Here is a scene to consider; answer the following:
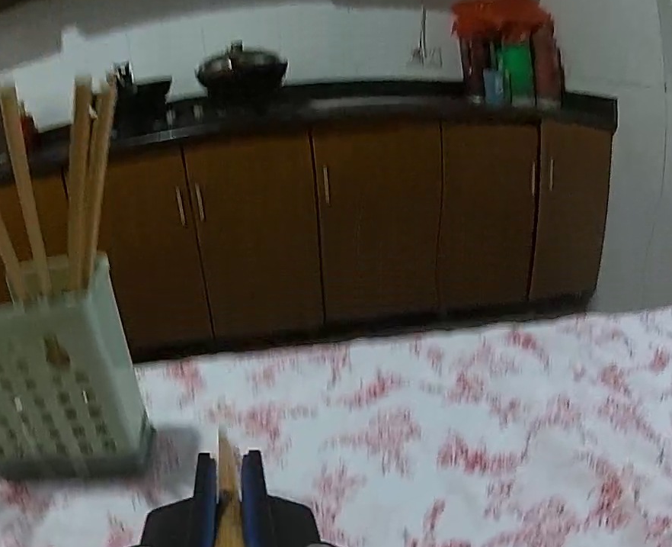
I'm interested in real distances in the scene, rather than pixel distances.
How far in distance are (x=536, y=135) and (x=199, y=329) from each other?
136.1 cm

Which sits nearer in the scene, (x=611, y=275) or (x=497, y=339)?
(x=497, y=339)

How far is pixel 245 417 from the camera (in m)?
0.344

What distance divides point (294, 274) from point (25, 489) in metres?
1.277

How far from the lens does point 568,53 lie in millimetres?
1680

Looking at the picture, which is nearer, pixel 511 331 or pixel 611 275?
pixel 511 331

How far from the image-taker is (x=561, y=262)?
1696mm

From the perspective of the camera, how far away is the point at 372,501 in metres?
0.270

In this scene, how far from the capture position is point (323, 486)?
282 mm

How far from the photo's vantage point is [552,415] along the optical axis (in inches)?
13.54

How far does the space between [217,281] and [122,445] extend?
48.78 inches

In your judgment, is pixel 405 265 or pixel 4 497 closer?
pixel 4 497

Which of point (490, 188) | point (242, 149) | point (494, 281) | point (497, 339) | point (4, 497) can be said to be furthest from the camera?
point (494, 281)

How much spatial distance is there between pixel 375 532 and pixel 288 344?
1409mm

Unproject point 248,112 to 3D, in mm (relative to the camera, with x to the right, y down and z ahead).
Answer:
(-257, -525, 1437)

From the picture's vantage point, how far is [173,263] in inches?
56.17

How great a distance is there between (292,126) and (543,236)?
97.5 cm

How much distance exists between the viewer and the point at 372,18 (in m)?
1.785

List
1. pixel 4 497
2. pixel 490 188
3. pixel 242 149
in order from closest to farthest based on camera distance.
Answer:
pixel 4 497
pixel 242 149
pixel 490 188

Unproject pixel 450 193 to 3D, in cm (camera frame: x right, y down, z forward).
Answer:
(38.5, -26.9, 151.3)

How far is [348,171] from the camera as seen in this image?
143.1 cm

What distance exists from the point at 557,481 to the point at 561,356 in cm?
17.1

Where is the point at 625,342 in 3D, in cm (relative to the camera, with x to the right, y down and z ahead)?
(32.9, 5.8, 44.8)
